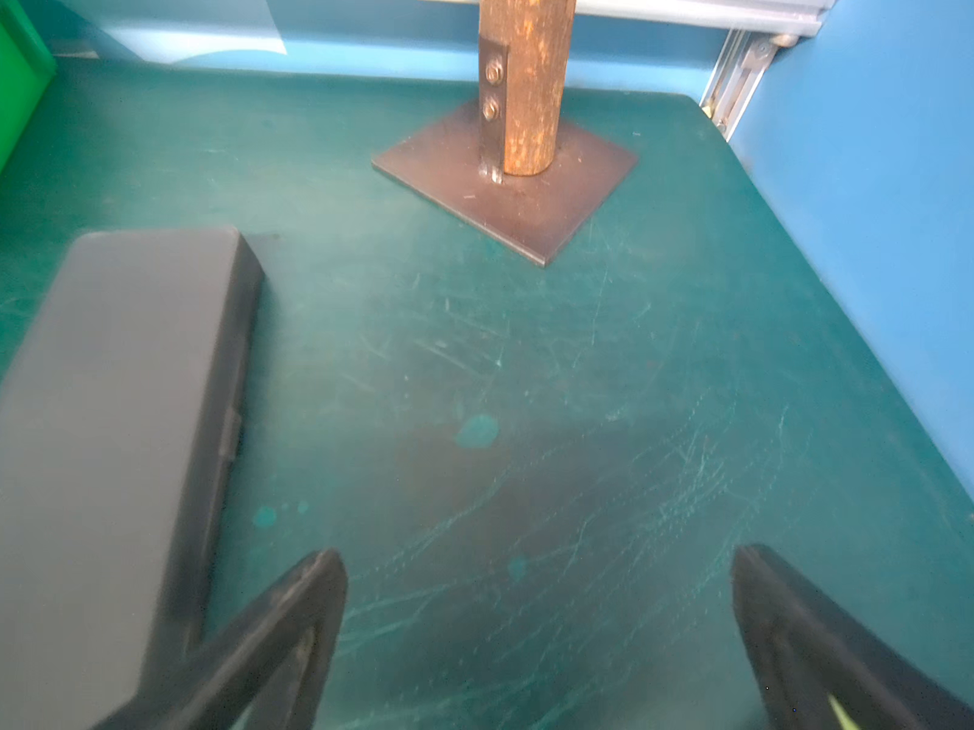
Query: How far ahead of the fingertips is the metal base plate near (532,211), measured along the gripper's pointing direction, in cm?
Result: approx. 21.9 cm
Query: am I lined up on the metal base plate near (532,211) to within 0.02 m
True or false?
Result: false
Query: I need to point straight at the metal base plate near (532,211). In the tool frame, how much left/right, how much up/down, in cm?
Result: 0.1 cm to the left / 4.2 cm up
